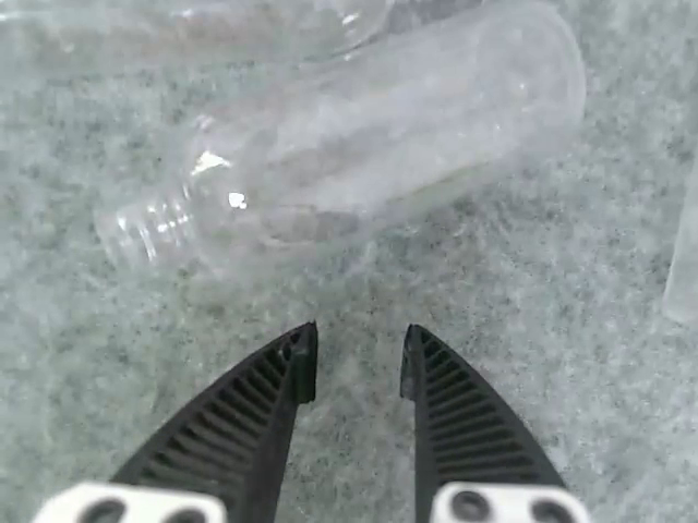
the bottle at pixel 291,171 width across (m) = 0.047
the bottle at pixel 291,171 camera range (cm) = 13.6
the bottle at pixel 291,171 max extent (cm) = 14.9
